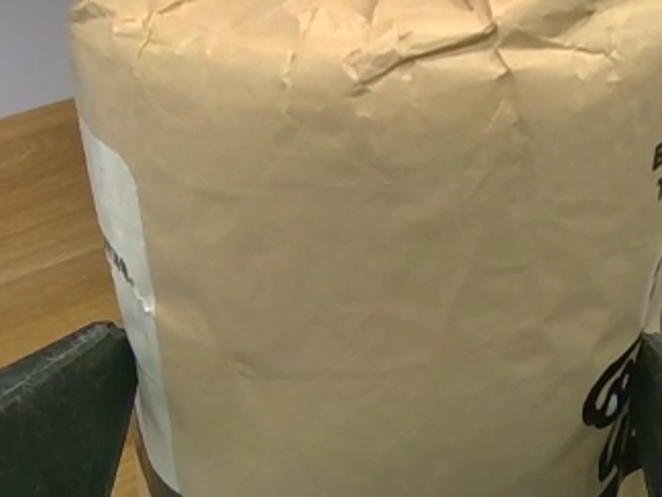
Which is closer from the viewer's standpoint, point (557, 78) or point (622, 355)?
point (557, 78)

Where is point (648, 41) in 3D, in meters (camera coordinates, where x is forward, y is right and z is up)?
(0.102, 0.038, 0.025)

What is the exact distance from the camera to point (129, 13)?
4.29 inches

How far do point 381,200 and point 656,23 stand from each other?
0.040 m

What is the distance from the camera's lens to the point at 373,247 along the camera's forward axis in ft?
0.351

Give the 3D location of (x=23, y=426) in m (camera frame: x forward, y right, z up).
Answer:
(0.112, -0.038, -0.022)

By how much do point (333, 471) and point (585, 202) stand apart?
0.051 m

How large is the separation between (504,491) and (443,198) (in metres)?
0.050

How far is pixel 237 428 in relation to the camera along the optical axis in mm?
126

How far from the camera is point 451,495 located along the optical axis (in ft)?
0.411

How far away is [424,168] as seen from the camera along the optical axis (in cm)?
10.1

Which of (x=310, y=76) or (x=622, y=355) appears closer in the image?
(x=310, y=76)

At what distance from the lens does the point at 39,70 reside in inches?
15.21

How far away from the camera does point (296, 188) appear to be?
10.4 centimetres

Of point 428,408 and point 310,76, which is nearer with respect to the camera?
point 310,76

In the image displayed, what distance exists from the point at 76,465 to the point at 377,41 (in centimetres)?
7.4

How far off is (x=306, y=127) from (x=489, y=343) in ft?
0.124

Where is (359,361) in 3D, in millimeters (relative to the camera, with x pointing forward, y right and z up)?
(116, 4, -15)

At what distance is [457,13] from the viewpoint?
0.100 m

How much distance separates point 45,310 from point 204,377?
0.475 ft

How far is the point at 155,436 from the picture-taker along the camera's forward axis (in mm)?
137
